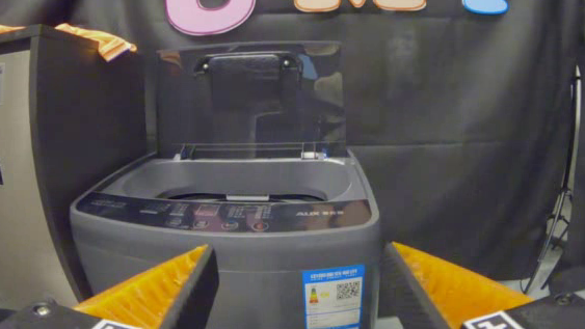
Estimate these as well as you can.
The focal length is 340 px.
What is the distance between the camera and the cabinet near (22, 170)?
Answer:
approx. 322 mm
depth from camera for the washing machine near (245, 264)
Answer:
approx. 321 mm
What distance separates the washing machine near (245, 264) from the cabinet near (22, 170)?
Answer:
approx. 298 mm
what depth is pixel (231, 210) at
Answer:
approx. 380 mm
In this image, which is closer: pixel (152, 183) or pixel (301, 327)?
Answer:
pixel (301, 327)
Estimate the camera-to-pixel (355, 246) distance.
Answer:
approx. 330 mm
